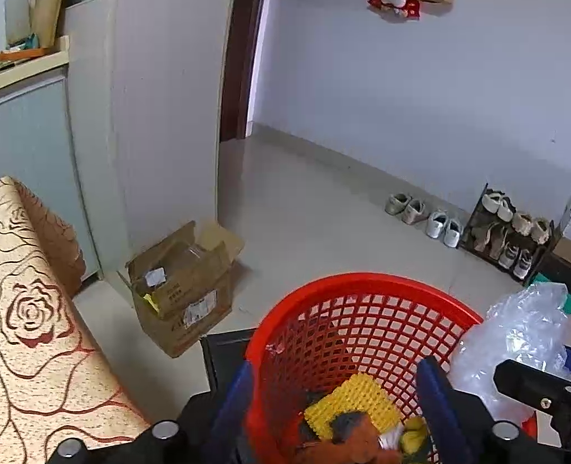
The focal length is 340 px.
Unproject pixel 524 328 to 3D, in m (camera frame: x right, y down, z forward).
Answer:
(0.129, 0.049, 0.148)

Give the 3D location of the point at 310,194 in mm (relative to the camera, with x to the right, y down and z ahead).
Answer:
(119, -186, 1701)

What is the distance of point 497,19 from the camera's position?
112.2 centimetres

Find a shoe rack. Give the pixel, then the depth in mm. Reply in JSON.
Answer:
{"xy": [508, 236], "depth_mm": 1316}

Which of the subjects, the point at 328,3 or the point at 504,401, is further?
the point at 328,3

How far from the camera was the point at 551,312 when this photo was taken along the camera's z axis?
0.15 meters

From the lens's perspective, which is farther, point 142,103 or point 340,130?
point 340,130

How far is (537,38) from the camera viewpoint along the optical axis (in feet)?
3.41

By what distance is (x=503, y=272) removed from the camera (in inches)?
53.98

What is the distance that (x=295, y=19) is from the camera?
1751 mm

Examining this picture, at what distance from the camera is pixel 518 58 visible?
114.2 cm

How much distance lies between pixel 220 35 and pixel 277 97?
4.631 ft

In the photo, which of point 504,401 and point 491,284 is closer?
point 504,401

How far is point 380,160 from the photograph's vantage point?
184.5cm

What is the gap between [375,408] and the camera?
0.901 ft

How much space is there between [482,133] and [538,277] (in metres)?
0.74

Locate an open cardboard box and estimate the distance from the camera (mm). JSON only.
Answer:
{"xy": [185, 283], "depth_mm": 852}

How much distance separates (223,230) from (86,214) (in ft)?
1.47

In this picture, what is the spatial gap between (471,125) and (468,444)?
1.71 m

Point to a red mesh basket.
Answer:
(366, 300)
